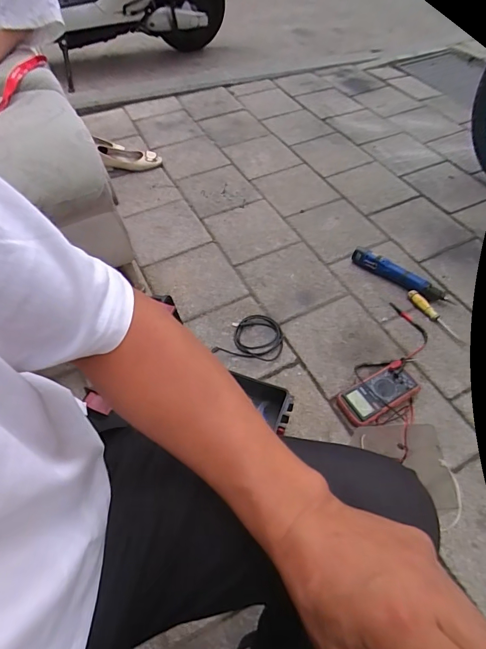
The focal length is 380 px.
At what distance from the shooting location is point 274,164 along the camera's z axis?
1.44m

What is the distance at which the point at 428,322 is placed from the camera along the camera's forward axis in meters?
1.01

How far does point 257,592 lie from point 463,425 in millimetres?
704

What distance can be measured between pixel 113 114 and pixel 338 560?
185.9 centimetres

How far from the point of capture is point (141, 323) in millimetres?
291

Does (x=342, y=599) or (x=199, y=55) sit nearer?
(x=342, y=599)

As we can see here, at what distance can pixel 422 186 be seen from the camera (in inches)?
53.46

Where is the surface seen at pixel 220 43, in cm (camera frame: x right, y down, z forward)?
(-13.1, -161.7, 219.5)

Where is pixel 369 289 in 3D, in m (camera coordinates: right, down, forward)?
(0.358, -0.098, 1.079)

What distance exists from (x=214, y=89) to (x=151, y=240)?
1054mm

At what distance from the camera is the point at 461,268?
111.1cm

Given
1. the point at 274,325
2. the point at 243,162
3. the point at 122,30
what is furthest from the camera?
the point at 122,30

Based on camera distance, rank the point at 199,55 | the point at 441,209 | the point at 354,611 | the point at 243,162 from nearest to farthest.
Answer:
the point at 354,611, the point at 441,209, the point at 243,162, the point at 199,55

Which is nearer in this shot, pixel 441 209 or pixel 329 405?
pixel 329 405

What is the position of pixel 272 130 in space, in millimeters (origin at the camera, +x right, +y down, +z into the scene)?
(123, -818, 1612)

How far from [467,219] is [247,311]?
2.653 ft

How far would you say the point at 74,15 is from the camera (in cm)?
166.8

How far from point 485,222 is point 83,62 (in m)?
1.93

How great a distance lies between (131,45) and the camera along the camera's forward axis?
6.334 ft

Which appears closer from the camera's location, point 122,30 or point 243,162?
point 243,162

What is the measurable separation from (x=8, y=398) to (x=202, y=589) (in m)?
0.23

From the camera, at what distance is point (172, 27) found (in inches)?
77.84

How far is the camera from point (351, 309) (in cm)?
105.0
